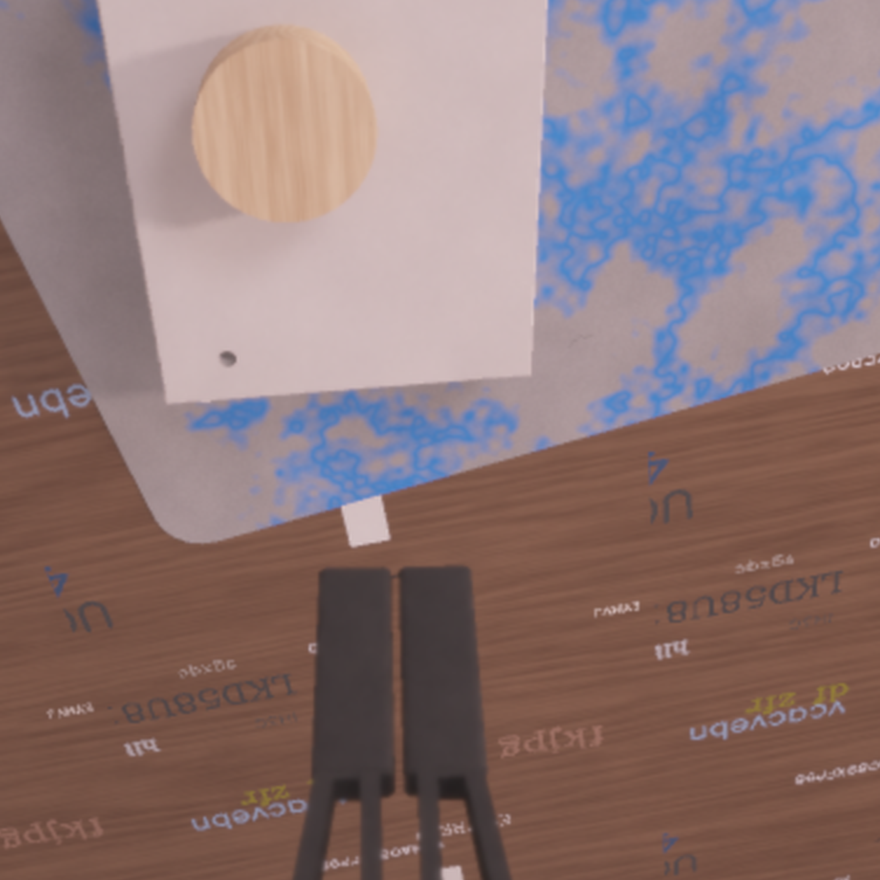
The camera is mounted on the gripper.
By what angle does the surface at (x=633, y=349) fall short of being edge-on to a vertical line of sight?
roughly 90 degrees

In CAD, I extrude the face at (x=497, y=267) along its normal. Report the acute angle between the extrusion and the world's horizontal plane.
roughly 90 degrees

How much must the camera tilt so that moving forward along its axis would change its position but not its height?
roughly 56 degrees

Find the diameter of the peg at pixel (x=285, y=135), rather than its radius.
roughly 3 centimetres

